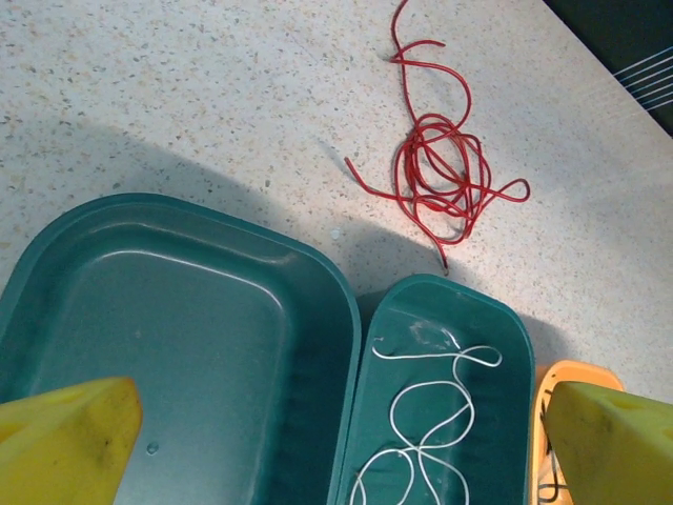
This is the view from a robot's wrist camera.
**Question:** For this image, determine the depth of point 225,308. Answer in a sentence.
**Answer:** The camera is separated from point 225,308 by 255 mm.

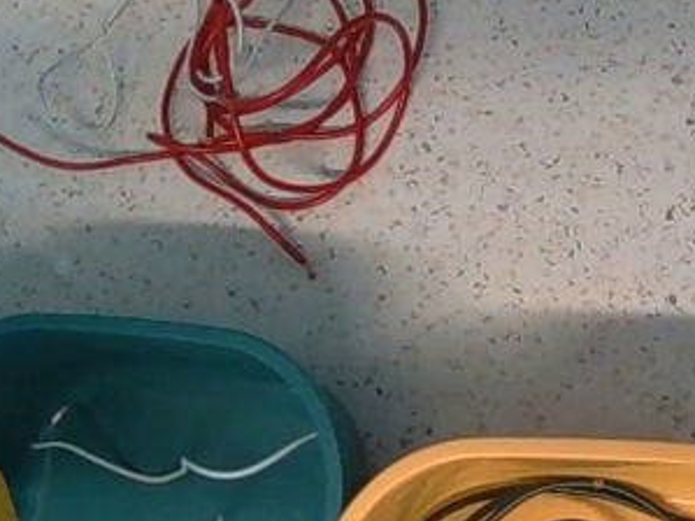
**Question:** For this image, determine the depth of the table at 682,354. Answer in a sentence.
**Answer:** The camera is separated from the table at 682,354 by 314 mm.

